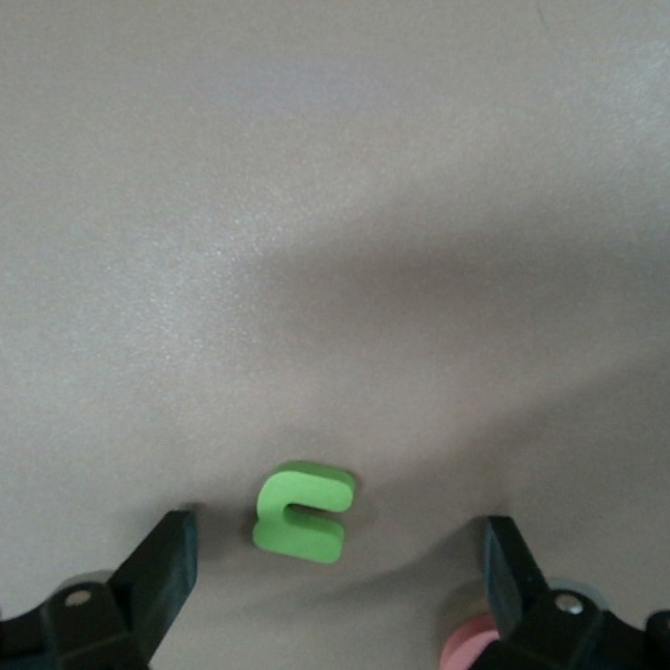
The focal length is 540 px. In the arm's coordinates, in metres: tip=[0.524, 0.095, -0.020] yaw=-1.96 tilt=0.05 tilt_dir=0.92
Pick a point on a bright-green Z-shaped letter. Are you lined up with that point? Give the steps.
Bright-green Z-shaped letter: pixel (288, 531)
Going straight down, the gripper lands at: (340, 545)
Error right in the picture: about -0.011 m
Error up in the picture: about 0.014 m
Picture right, in the arm's axes = (cos(yaw), sin(yaw)) = (cos(-1.96), sin(-1.96)) = (-0.379, -0.925)
Picture up, in the arm's axes = (-sin(yaw), cos(yaw)) = (0.925, -0.379)
Move = error right * picture right + error up * picture up = -0.011 * (-0.379, -0.925) + 0.014 * (0.925, -0.379) = (0.017, 0.005) m
Goal = tip + move = (0.524, 0.095) + (0.017, 0.005) = (0.541, 0.100) m
Distance to move = sqrt(0.017^2 + 0.005^2) = 0.018 m
Lined up (within 0.02 m)? 0.018 < 0.02, so yes
